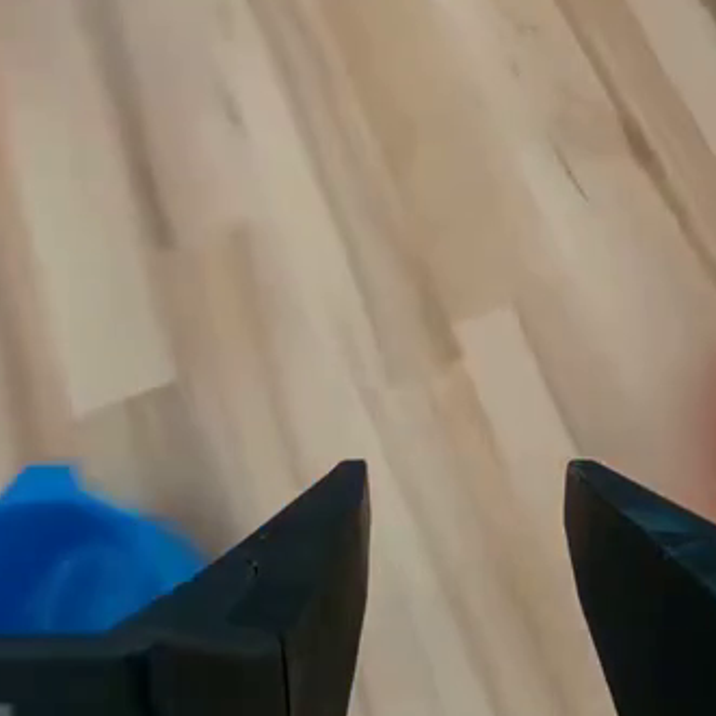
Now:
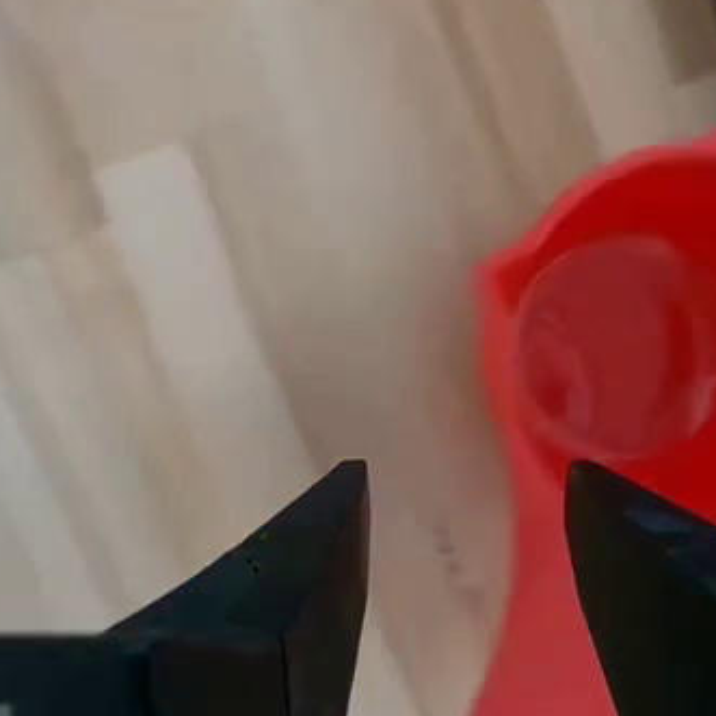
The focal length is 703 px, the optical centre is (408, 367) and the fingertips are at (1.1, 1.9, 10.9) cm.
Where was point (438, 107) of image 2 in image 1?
[680, 273]
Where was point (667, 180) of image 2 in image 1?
out of view
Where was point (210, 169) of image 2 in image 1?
[528, 319]
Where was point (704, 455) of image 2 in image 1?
out of view
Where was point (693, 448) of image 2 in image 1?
out of view
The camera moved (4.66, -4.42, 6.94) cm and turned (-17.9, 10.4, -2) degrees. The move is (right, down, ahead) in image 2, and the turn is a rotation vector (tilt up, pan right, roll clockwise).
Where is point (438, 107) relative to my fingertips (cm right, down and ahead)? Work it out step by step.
In image 1: (680, 273)
Lens distortion: small
Corrected for the turn = (680, 273) rotated by (17.9, -10.4, 2) degrees = (566, 51)
Parallax in x = 566 − 438 = 128 px
Pixels from centre = 566 − 408 = 158 px
Depth = (focal length × move right − pixels from centre × move ahead) ÷ parallax = (703 × 4.66 − 158 × 6.94) ÷ 128 = (3275.98 − 1096.52) ÷ 128 = 2179.46 ÷ 128 = 17.0 cm
Right of the camera = (x − centre x) × depth ÷ focal length = (438 − 408) × 17.0 ÷ 703 = 0.7 cm
Down from the camera = (y − centre y) × depth ÷ focal length = (107 − 367) × 17.0 ÷ 703 = -6.3 cm
Offset = (right, down, depth) − fingertips = (0.7, -6.3, 17.0) − (1.1, 1.9, 10.9) = (-0.4, -8.2, 6.1) cm
Is that point where the fingertips would close? no
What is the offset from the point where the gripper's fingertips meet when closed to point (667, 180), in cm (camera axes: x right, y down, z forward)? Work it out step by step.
In image 1: out of view, so can't triangulate
Depth ≈ 14.4 cm
Right of the camera = (x − centre x) × depth ÷ focal length = (667 − 408) × 14.4 ÷ 703 = 5.3 cm
Down from the camera = (y − centre y) × depth ÷ focal length = (180 − 367) × 14.4 ÷ 703 = -3.8 cm
Offset = (right, down, depth) − fingertips = (5.3, -3.8, 14.4) − (1.1, 1.9, 10.9) = (4.2, -5.7, 3.5) cm
Is that point where the fingertips would close? no
